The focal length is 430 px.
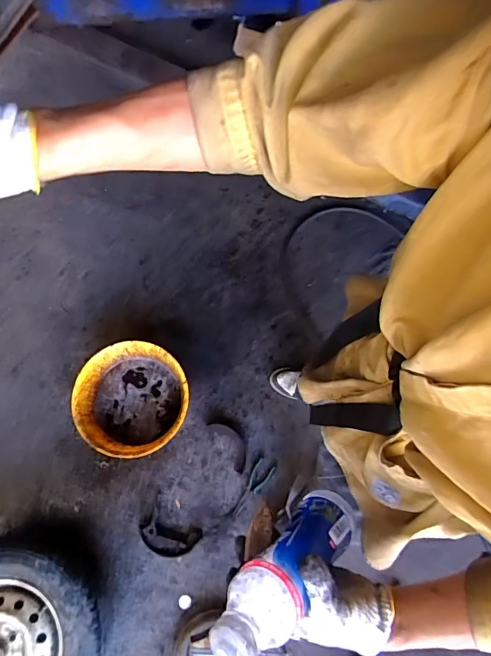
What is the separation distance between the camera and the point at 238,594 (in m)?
0.382

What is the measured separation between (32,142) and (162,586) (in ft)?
4.588

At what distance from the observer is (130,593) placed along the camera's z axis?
132.5cm

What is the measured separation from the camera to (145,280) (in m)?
1.539

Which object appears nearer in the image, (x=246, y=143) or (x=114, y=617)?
(x=246, y=143)

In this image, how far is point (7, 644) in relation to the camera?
116.8 cm

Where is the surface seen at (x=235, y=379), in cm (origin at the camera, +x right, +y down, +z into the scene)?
(-3.4, 17.8, 148.8)

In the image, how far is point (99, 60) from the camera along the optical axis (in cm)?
176.5

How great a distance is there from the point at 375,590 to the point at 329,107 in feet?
1.474

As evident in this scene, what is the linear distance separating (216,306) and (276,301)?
0.222 meters

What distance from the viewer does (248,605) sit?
377mm

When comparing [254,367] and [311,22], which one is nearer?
[311,22]

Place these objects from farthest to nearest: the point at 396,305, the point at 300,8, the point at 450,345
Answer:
the point at 300,8, the point at 396,305, the point at 450,345

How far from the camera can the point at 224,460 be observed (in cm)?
141.4

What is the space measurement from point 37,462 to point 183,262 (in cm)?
85.1

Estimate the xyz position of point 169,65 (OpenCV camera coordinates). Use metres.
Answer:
(-0.316, -1.093, 1.804)

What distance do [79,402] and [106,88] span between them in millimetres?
1400

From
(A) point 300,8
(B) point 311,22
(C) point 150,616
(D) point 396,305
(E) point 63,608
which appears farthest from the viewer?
(C) point 150,616

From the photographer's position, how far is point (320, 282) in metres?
1.583

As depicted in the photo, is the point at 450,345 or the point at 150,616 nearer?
the point at 450,345

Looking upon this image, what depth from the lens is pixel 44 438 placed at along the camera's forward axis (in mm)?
1451

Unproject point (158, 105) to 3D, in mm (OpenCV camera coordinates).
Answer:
(-69, -175, 341)

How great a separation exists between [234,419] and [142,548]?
49.1cm
